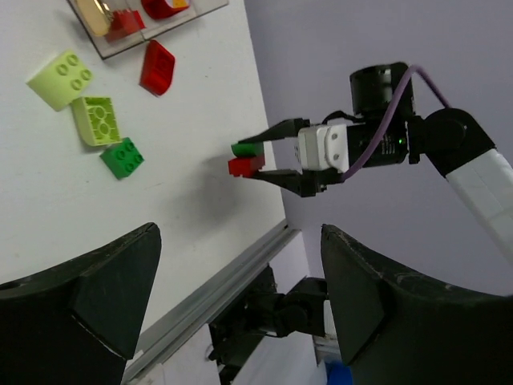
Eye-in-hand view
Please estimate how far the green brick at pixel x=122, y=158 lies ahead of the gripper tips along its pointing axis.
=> Around 6.1 inches to go.
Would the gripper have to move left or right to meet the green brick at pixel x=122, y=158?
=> Going by the photo, left.
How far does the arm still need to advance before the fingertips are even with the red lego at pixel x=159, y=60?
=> I'd say 11.6 inches.
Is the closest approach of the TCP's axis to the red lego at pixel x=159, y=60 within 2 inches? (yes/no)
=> no
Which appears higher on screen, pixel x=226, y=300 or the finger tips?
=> In the frame, the finger tips appear higher than pixel x=226, y=300.
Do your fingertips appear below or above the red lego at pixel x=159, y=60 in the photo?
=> In the photo, the fingertips are below the red lego at pixel x=159, y=60.
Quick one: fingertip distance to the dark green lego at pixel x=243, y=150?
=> 11.5 inches, roughly.
